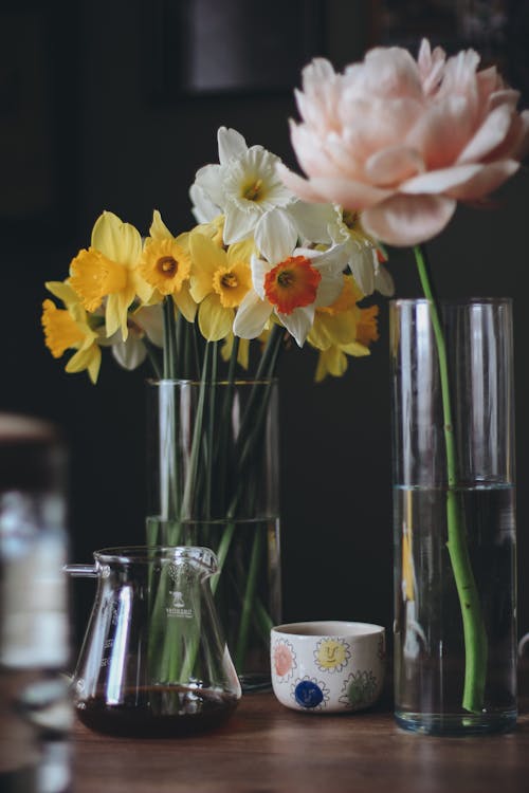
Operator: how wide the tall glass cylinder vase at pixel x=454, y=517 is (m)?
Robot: 0.083 m
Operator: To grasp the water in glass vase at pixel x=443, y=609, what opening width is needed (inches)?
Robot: 3.2 in
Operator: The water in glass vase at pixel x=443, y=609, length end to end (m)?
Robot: 0.167 m
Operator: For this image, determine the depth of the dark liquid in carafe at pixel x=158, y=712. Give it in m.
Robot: 1.273 m
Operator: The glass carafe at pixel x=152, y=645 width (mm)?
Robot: 130 mm
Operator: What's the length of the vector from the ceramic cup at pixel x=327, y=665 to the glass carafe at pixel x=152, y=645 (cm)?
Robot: 14.3 cm
